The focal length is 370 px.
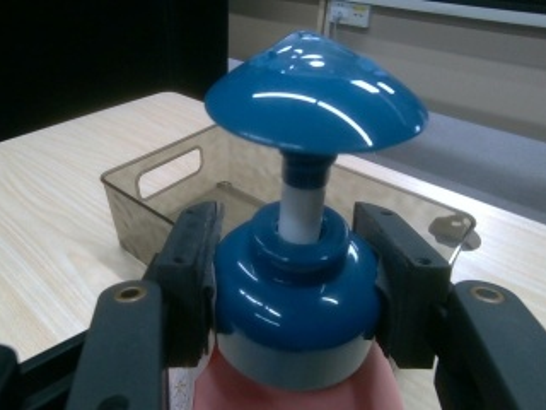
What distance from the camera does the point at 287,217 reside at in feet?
0.238

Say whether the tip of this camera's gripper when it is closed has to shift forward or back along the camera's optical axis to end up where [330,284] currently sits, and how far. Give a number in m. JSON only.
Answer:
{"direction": "back", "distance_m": 0.036}

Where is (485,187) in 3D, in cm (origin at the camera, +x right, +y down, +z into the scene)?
(97.9, -8.3, 177.2)

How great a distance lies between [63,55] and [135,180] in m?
0.908

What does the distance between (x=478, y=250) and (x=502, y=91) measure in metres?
1.265

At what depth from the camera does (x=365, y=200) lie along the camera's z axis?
0.342 meters

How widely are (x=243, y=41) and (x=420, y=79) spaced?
0.876m

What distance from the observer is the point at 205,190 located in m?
0.415

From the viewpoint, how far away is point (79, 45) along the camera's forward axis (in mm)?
1036

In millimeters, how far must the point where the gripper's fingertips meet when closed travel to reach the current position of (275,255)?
40

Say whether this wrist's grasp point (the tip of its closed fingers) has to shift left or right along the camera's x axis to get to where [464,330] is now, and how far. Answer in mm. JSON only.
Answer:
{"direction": "right", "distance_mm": 30}

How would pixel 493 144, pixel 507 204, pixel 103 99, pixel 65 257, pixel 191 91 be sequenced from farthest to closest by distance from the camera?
1. pixel 493 144
2. pixel 507 204
3. pixel 191 91
4. pixel 103 99
5. pixel 65 257

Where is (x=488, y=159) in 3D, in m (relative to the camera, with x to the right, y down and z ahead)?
(1.112, -0.234, 1.981)

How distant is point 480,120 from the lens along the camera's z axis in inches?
57.53

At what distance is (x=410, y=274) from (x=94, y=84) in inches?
50.03

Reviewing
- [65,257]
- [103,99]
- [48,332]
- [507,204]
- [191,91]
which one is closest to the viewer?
[48,332]

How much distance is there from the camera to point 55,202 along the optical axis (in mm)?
390

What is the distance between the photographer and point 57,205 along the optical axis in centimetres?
38.7

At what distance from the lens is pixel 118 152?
48.4cm

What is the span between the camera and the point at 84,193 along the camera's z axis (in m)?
0.407

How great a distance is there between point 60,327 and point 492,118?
1.583 metres

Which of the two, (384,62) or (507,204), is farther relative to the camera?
(507,204)

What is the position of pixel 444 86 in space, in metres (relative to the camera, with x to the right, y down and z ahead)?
(0.658, -0.457, 1.465)

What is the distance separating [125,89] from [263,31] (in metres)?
0.805

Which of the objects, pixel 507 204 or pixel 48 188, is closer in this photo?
pixel 48 188

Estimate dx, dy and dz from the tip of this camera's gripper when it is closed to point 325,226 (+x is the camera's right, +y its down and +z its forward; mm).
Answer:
(9, -2, -33)

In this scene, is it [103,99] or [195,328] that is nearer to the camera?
[195,328]
